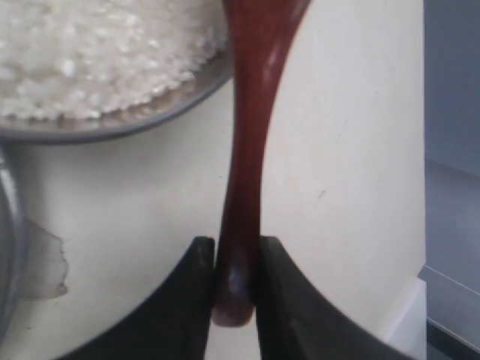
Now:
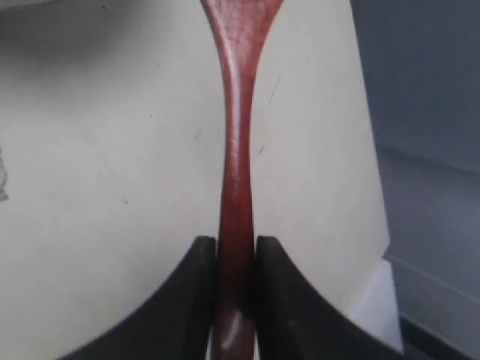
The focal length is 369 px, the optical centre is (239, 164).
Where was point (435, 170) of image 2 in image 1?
[465, 180]
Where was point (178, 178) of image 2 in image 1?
hidden
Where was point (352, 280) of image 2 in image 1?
[387, 303]
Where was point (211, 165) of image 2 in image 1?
[274, 217]
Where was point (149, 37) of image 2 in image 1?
[228, 92]
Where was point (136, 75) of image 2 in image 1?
[211, 135]
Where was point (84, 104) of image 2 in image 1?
[156, 175]
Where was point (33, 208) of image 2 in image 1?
[97, 297]
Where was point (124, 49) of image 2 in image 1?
[202, 108]
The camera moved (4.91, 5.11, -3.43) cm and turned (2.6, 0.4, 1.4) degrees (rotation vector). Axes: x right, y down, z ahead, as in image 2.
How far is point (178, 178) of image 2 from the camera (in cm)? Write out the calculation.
In image 1: hidden, so can't triangulate
Depth: about 28.9 cm
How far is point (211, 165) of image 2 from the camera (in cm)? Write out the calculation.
In image 1: (274, 217)
Lens distortion: small
Without the rotation = (274, 217) rotated by (-2.6, -0.4, -1.4) degrees = (273, 233)
Parallax in y = 233 - 165 = 68 px
Pixels from centre = 233 - 164 = 69 px
Depth = (focal length * move down - pixels from centre * move ahead) / parallax = (369 * 5.11 - 69 * (-3.43)) / 68 = (1885.59 - (-236.67)) / 68 = 2122.26 / 68 = 31.2 cm
